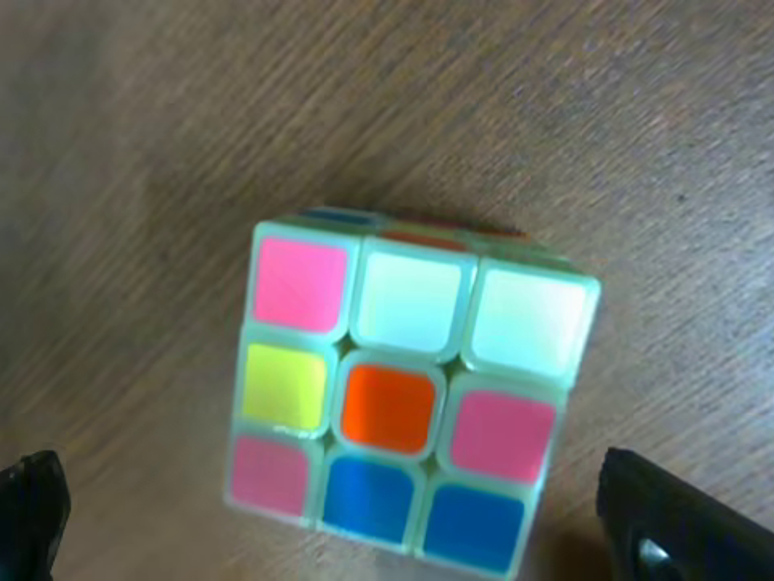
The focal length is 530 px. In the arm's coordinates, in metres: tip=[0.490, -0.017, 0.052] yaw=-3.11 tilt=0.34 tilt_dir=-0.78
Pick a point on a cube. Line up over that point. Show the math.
Cube: at (413, 410)
Spot straight below the gripper: (318, 480)
Offset right in the picture ≈ 0.016 m
Offset up in the picture ≈ 0.015 m
Picture right, in the arm's axes = (cos(yaw), sin(yaw)) = (cos(-3.11), sin(-3.11)) = (-1.000, -0.032)
Picture up, in the arm's axes = (-sin(yaw), cos(yaw)) = (0.032, -1.000)
Move = offset right × picture right + offset up × picture up = 0.016 × (-1.000, -0.032) + 0.015 × (0.032, -1.000) = (-0.016, -0.016) m
New position = tip + move = (0.490, -0.017) + (-0.016, -0.016) = (0.474, -0.033) m
Length of the move = √((-0.016)² + (-0.016)²) = 0.023 m
Lined up already (within 0.02 m)? 0.023 ≥ 0.02, so no
